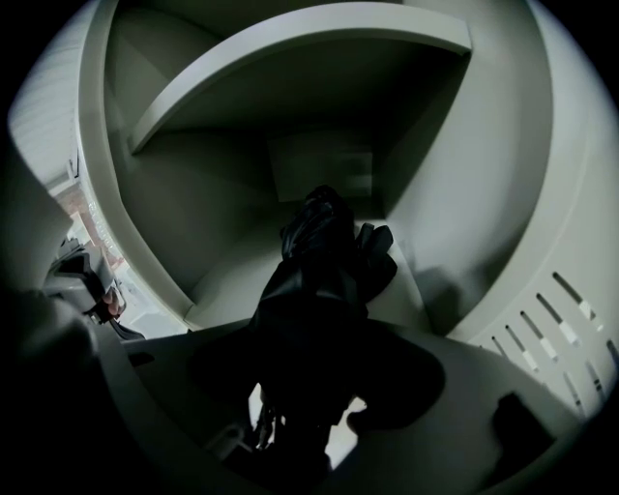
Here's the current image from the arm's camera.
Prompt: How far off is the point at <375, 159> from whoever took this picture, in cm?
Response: 30.8 cm

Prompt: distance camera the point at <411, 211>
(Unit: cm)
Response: 15.2 cm

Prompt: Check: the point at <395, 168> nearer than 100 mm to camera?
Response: no

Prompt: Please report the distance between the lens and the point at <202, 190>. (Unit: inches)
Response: 7.3 in

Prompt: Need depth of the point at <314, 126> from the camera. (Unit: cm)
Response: 32.2 cm

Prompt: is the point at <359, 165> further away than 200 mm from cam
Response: yes

